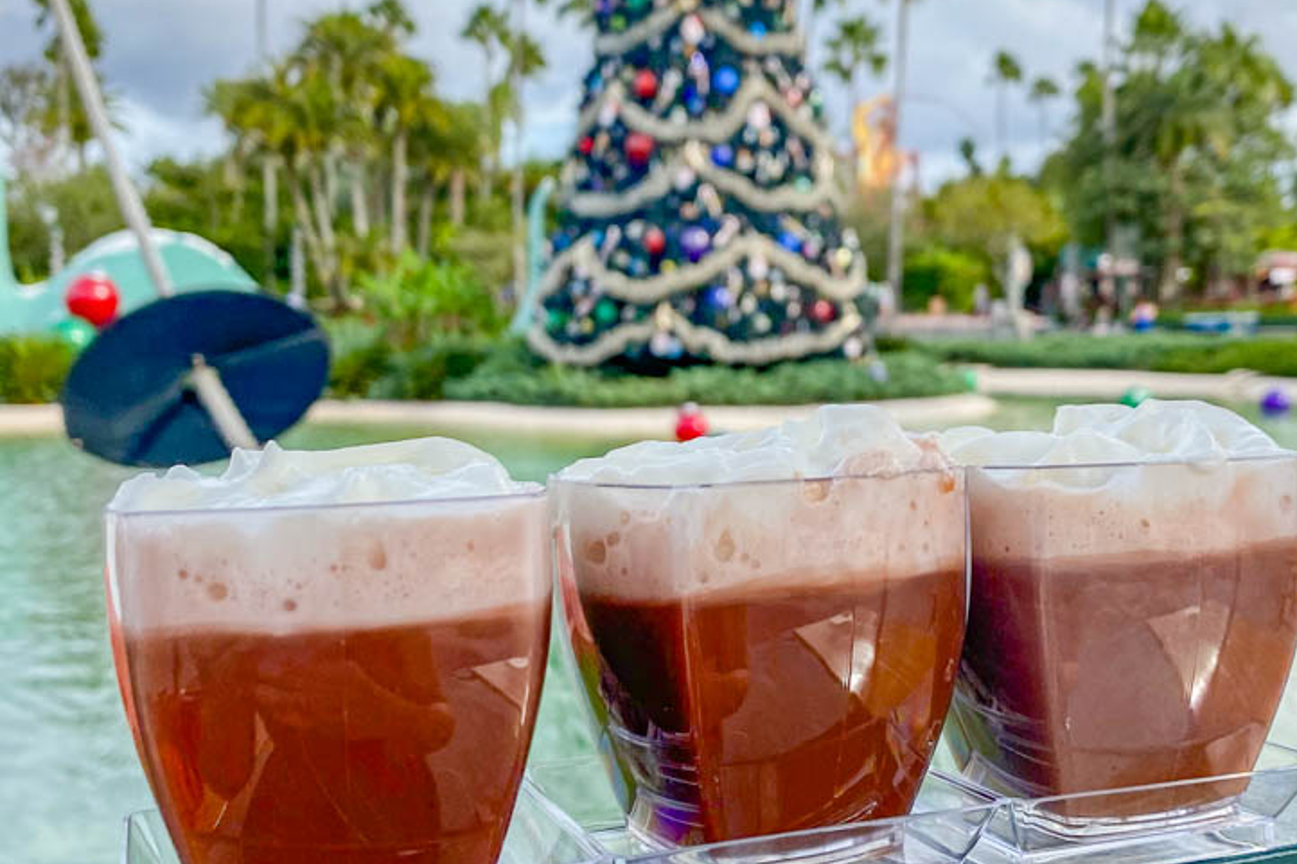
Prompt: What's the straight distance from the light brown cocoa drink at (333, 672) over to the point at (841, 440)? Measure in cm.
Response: 8.1 centimetres

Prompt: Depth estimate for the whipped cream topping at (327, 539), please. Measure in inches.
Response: 12.6 inches

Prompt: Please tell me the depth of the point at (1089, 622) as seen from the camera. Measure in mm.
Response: 350 millimetres

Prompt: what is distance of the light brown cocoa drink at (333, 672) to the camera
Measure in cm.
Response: 32.0 centimetres

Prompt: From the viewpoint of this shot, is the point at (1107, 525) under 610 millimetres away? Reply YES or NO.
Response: YES

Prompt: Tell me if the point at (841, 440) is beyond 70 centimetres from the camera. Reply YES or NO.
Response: NO

